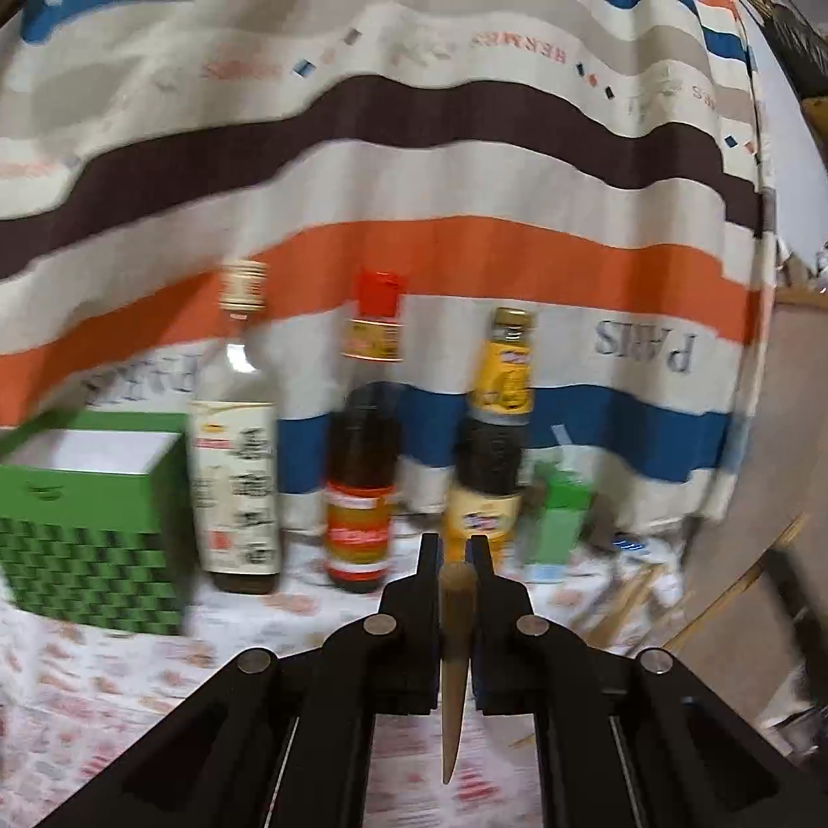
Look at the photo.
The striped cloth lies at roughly 28 cm from the camera.
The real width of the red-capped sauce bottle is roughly 5 cm.
